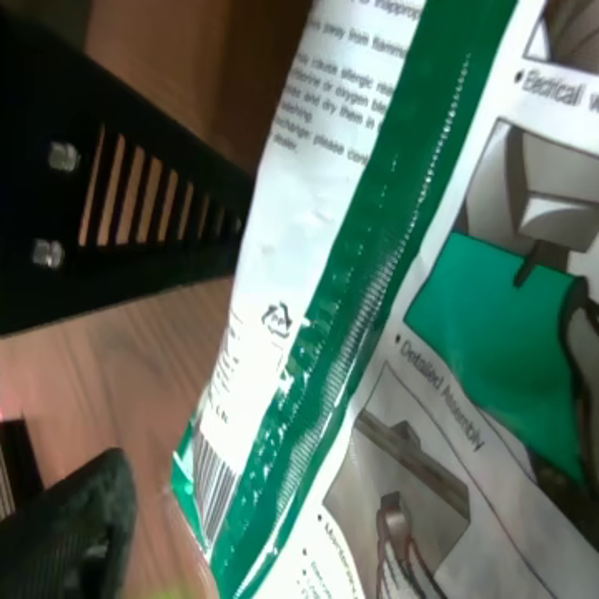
<question>Estimate the straight-line distance from the gripper tips to the packet near (543,333). Round it.</question>
<answer>about 5 cm</answer>
